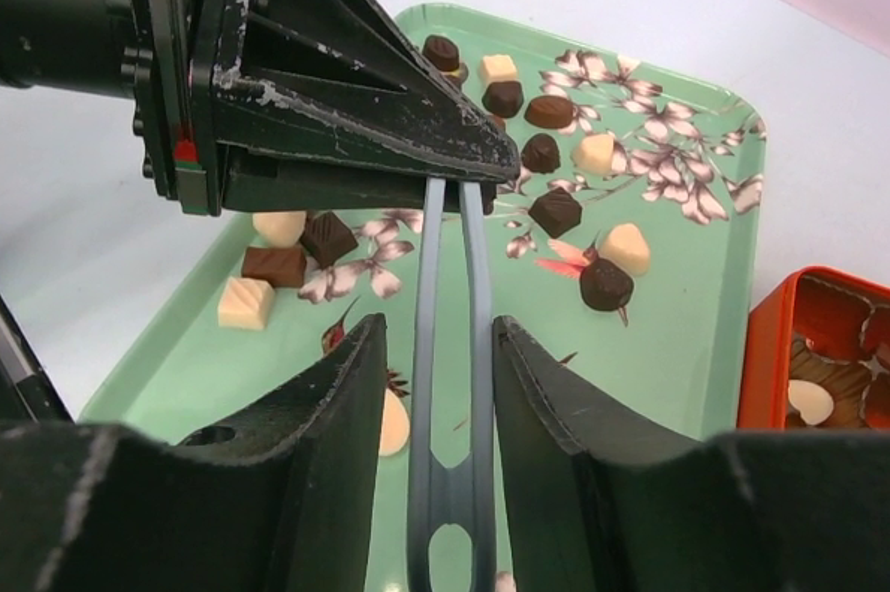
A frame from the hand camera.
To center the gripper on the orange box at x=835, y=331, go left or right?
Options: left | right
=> right
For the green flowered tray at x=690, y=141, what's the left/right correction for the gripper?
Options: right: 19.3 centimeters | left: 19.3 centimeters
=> right: 19.3 centimeters
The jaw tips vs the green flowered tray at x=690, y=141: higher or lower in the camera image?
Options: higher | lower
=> lower
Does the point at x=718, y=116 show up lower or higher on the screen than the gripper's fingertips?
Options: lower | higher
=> higher
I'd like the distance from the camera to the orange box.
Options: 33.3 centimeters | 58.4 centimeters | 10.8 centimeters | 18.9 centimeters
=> 33.3 centimeters
